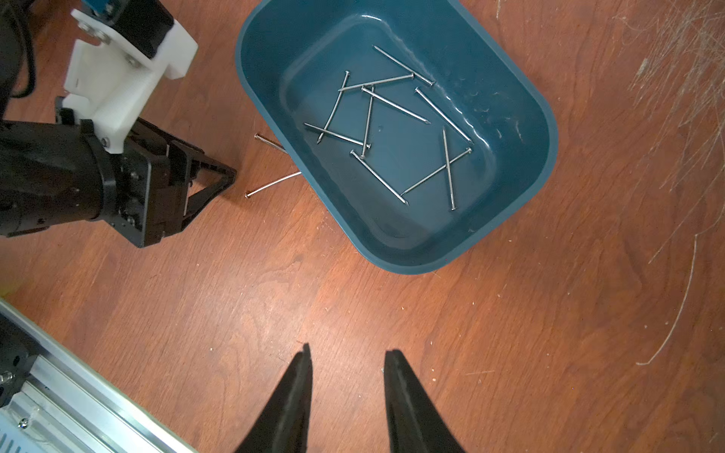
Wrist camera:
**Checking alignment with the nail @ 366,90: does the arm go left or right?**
right

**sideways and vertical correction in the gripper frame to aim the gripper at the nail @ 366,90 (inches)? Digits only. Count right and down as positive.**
(0.5, -3.3)

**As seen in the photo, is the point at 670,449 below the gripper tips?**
yes

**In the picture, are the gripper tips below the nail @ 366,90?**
yes

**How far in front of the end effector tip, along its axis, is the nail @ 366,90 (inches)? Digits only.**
8.6

